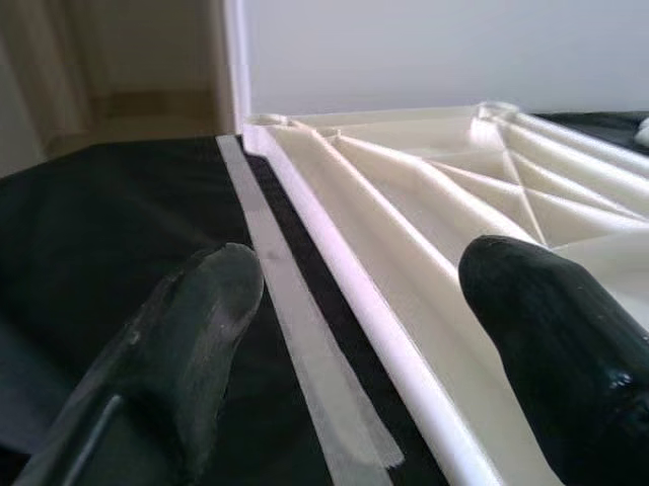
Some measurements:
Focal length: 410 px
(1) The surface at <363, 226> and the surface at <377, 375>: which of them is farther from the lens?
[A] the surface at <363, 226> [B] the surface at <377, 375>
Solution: [A]
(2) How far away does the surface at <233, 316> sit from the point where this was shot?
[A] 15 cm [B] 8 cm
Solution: [B]
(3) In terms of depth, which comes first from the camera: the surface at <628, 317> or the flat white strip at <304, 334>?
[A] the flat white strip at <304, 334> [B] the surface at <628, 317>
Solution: [B]
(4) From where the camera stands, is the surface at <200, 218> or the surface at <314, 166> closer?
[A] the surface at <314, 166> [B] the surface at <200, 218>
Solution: [B]
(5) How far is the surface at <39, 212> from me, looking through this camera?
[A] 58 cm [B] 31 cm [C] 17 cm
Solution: [B]
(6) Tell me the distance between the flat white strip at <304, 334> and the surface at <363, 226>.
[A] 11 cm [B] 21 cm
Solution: [A]
